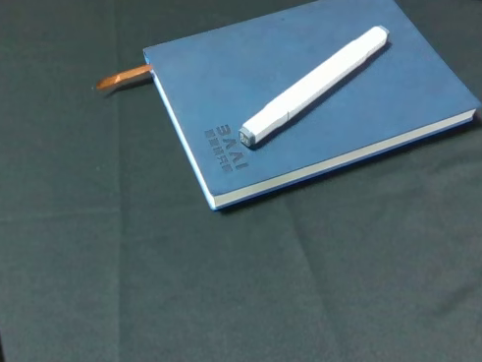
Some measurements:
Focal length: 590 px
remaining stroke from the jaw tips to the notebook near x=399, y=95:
0.325 metres
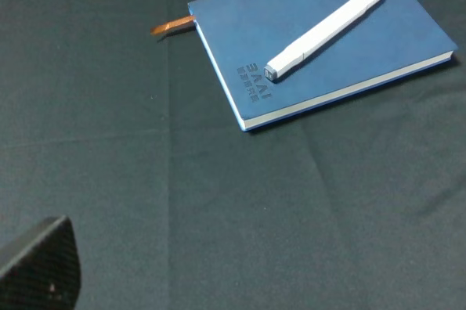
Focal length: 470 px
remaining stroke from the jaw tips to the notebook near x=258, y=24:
0.345 metres
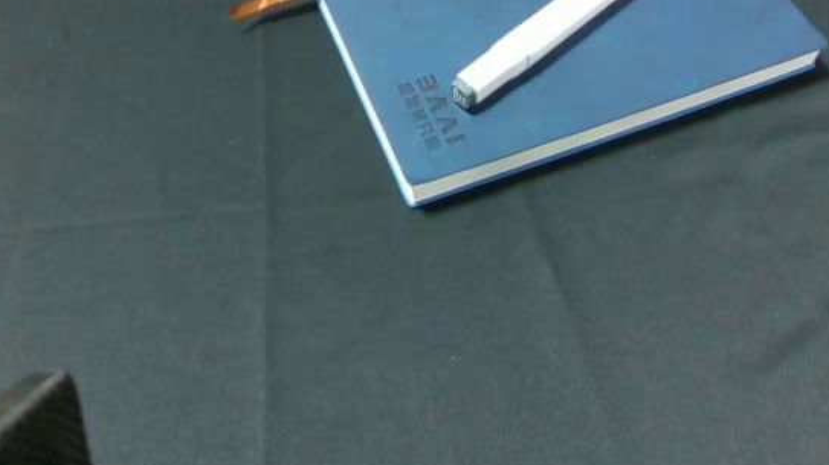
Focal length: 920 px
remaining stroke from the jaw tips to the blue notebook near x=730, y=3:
0.340 metres
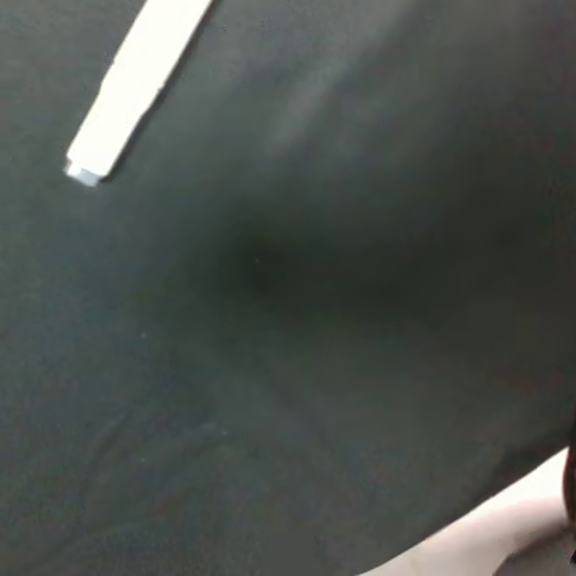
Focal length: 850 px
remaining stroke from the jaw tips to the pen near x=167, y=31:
0.159 metres
